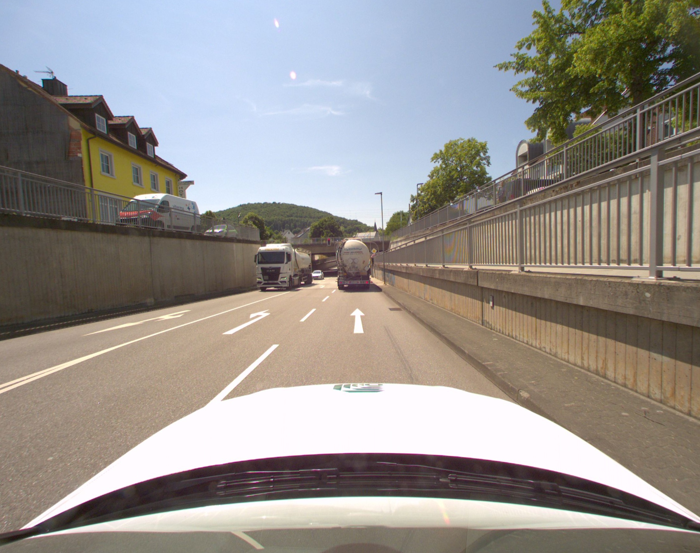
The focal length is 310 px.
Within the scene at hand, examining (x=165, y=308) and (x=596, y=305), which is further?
(x=165, y=308)

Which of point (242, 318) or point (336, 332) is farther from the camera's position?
point (242, 318)

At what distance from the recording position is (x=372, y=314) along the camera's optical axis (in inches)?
407

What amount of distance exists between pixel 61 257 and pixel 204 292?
955 centimetres

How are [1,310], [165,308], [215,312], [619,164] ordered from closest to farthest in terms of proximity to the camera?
[619,164] < [1,310] < [215,312] < [165,308]

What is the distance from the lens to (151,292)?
14642mm

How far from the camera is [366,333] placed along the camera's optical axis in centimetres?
739

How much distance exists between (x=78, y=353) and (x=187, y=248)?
13003mm

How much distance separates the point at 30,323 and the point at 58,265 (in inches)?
75.7

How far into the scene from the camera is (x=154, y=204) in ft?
49.4

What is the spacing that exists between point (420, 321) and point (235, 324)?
17.7 feet

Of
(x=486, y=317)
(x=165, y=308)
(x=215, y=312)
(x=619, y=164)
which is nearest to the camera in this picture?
(x=619, y=164)

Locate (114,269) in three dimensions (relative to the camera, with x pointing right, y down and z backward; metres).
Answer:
(-9.49, -0.29, -12.47)

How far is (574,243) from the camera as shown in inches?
158

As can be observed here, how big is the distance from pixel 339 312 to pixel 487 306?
563 cm

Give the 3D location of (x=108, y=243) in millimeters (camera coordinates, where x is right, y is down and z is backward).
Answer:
(-9528, -1273, -12131)

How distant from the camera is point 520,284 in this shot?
5101 mm

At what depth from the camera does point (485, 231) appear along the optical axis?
6.85m

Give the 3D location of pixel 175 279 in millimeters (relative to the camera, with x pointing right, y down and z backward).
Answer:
(-9394, 143, -16574)

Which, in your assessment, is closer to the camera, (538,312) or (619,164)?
(619,164)

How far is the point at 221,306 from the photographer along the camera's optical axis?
545 inches

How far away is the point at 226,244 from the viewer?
2323cm

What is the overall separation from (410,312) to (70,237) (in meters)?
11.8
